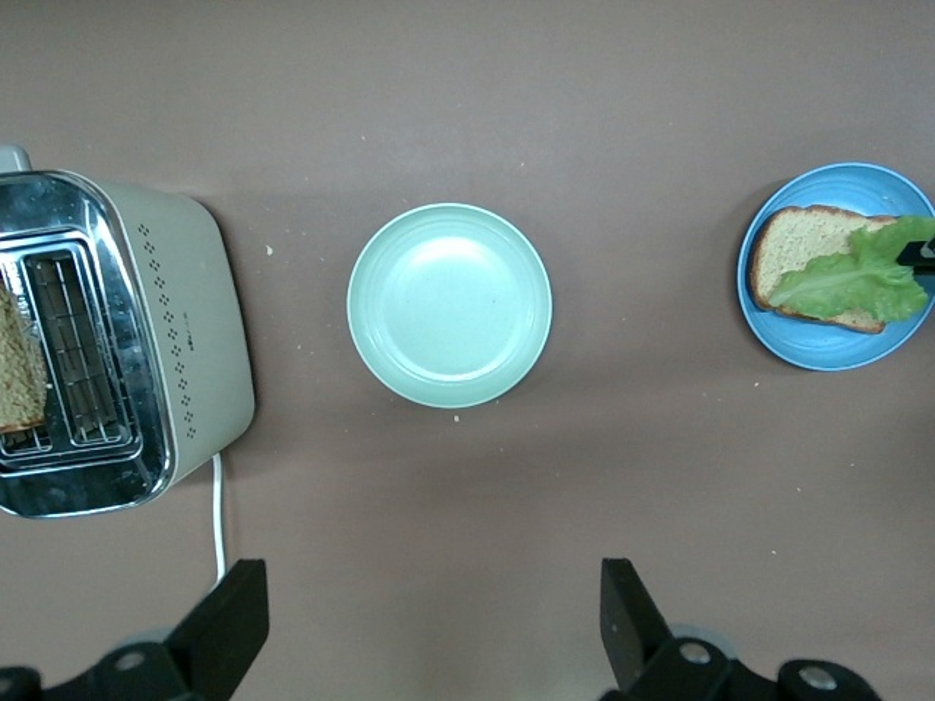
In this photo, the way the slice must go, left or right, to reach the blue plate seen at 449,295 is left.
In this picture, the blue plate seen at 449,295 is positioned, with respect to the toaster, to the right.
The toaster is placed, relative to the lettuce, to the left in this shot.
